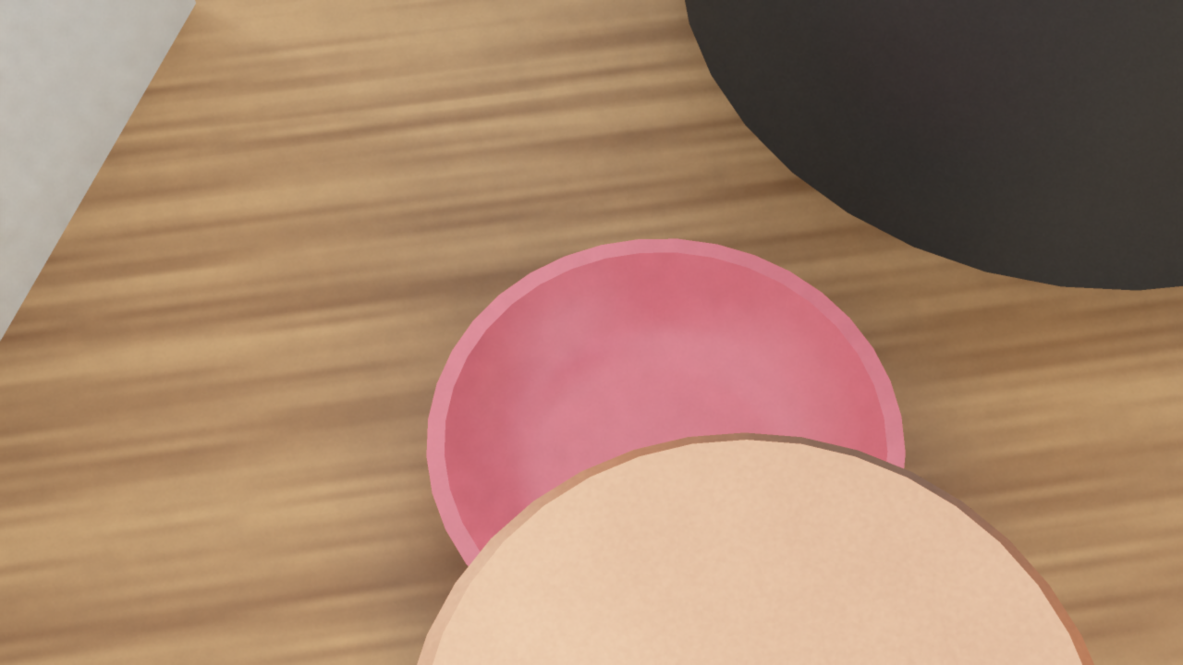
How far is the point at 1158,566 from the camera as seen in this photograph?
319 millimetres

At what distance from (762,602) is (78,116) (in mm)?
199

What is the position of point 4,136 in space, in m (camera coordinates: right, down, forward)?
(-0.103, -0.034, 0.323)

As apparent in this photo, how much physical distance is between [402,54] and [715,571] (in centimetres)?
20.0

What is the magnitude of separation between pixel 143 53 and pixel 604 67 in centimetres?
9.3

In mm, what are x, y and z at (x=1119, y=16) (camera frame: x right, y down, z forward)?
(81, -49, 283)

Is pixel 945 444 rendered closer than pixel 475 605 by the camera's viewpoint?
No

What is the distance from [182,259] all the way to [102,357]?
25 millimetres

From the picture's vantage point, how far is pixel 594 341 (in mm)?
335

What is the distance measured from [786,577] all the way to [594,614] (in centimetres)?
2.2

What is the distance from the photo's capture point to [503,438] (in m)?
0.324

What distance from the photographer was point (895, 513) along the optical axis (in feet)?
0.681

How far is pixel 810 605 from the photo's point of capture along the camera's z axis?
20.2 centimetres

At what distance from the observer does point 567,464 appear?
0.325 metres

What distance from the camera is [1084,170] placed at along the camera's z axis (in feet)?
1.041

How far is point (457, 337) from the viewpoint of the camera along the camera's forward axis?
1.126ft

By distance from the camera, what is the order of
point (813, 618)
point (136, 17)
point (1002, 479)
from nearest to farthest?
point (813, 618), point (1002, 479), point (136, 17)

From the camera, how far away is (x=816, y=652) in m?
0.199

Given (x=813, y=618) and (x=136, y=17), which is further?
(x=136, y=17)

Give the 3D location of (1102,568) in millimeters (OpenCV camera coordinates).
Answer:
(88, 41, 319)

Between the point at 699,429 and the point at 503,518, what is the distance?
4.0 centimetres

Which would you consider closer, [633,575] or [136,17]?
[633,575]

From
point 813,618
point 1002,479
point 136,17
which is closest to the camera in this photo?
point 813,618
